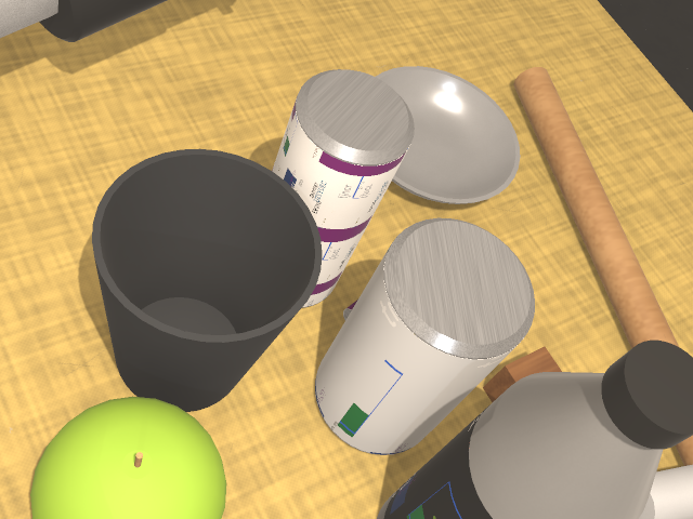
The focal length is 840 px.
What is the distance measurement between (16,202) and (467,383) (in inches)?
10.01

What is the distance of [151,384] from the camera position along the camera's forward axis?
1.226 ft

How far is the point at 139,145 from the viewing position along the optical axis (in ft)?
1.581

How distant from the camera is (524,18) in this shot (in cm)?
64.5

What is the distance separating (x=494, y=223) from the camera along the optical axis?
1.726 feet

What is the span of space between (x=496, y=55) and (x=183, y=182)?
1.068ft

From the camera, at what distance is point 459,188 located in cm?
52.6

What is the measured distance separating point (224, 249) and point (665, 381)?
0.221 m

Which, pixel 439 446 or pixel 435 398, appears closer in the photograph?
pixel 435 398

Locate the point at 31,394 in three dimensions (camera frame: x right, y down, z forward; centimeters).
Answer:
(-14.6, 6.3, 39.0)

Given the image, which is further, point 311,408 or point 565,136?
point 565,136

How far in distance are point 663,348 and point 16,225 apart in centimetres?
32.4

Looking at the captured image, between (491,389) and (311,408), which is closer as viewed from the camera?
(311,408)

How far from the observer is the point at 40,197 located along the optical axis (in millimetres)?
446

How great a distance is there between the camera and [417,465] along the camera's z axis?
425 mm

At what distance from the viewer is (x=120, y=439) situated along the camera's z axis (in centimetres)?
32.0

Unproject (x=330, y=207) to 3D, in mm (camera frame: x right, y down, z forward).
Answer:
(-7, -23, 372)

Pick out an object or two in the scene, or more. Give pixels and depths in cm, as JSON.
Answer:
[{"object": "cup", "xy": [200, 270], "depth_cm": 41.8}, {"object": "bowl", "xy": [453, 137], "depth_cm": 55.0}, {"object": "can", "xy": [423, 334], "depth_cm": 32.4}]
